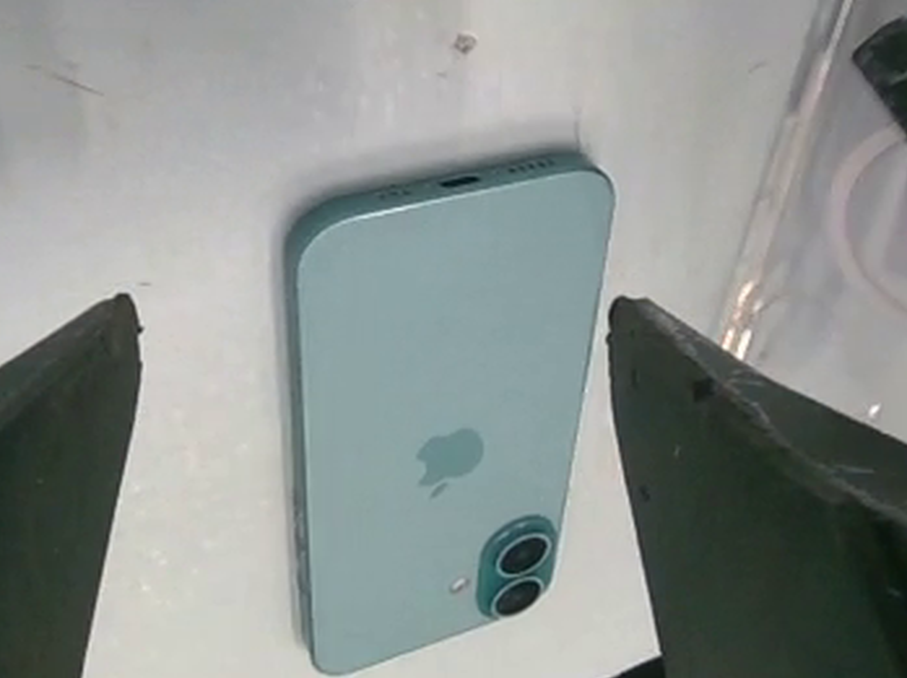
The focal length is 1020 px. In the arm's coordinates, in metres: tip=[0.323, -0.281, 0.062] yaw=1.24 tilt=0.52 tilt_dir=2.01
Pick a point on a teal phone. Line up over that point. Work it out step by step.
Teal phone: pixel (440, 292)
Where the gripper would land: (267, 167)
Error right in the picture: about 0.036 m
Error up in the picture: about -0.038 m
Picture right, in the arm's axes = (cos(yaw), sin(yaw)) = (cos(1.24), sin(1.24)) = (0.325, 0.946)
Picture up, in the arm's axes = (-sin(yaw), cos(yaw)) = (-0.946, 0.325)
Move = error right * picture right + error up * picture up = 0.036 * (0.325, 0.946) + (-0.038) * (-0.946, 0.325) = (0.048, 0.022) m
Target = tip + move = (0.323, -0.281) + (0.048, 0.022) = (0.371, -0.259) m
Distance to move = sqrt(0.048^2 + 0.022^2) = 0.053 m
Lined up to begin with (within 0.02 m)? 0.053 >= 0.02, so no
